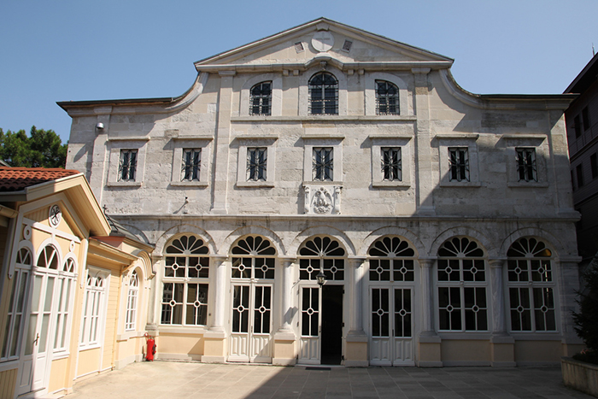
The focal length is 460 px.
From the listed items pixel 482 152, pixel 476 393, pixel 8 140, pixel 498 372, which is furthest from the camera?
pixel 8 140

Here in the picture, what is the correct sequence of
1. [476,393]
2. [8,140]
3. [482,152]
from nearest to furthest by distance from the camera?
[476,393], [482,152], [8,140]

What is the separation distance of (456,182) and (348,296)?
4.98 metres

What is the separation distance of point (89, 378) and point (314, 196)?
7.83 metres

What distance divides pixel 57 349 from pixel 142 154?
25.1ft

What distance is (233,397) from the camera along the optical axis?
9.54 m

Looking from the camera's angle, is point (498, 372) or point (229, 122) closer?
point (498, 372)

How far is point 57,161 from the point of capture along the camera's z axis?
96.2ft

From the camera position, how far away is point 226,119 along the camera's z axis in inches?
602

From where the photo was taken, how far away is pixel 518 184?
47.3ft

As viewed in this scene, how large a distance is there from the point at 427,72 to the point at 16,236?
42.0ft

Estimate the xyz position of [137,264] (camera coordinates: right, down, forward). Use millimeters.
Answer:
(-4661, 1869, 13195)

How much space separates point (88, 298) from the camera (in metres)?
10.7

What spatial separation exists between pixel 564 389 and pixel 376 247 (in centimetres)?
599

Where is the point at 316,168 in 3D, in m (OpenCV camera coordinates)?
(0.57, -0.99, 14.83)

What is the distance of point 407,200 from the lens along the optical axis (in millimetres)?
14422

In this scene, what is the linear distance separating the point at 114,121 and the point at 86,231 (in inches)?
274

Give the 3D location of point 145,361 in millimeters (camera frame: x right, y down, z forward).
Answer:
(-4511, 4775, 13484)

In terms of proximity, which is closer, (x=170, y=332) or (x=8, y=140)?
(x=170, y=332)

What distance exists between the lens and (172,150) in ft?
50.0

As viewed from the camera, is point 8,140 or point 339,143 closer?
point 339,143

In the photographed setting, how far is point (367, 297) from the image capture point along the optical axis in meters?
13.9

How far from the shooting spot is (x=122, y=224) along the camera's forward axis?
14.7m
